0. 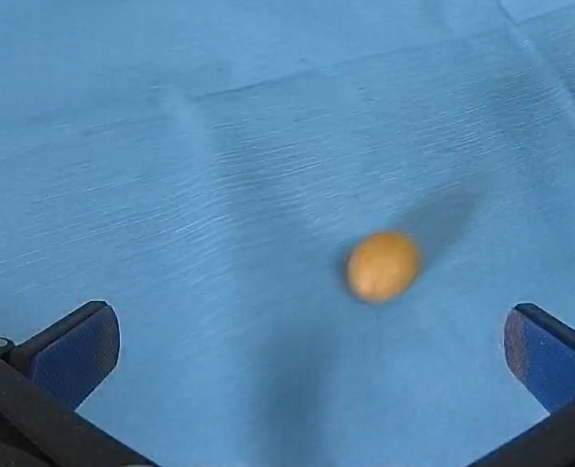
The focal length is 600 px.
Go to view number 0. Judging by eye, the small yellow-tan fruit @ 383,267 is 8.4 in from the camera.
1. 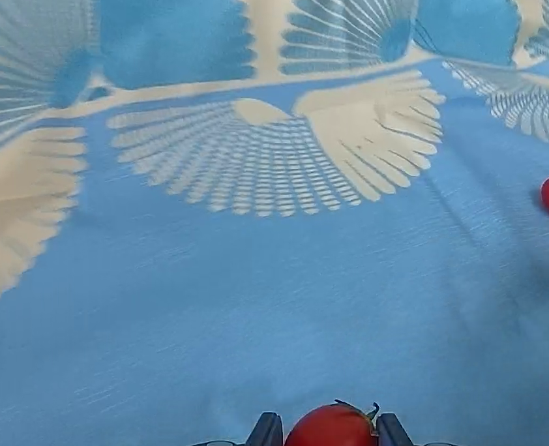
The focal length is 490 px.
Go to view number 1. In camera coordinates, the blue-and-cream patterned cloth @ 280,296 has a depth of 10.3 in.
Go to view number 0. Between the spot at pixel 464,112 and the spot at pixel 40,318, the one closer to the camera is the spot at pixel 40,318.
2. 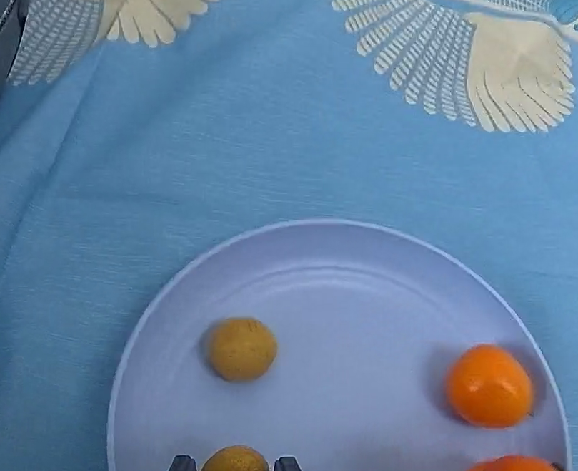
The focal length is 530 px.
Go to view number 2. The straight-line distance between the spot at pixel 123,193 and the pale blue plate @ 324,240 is 3.9 in.
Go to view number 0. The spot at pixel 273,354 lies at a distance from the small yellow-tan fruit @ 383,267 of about 2.0 in.
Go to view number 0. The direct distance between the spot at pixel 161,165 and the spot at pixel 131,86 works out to 1.8 in.
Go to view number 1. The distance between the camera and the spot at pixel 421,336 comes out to 9.6 in.
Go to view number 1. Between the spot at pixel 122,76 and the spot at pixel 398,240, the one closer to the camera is the spot at pixel 398,240.
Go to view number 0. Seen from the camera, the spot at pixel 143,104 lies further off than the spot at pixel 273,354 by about 1.6 in.
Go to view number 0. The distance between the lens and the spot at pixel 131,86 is 10.3 in.
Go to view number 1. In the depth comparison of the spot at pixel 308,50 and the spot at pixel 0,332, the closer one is the spot at pixel 0,332.
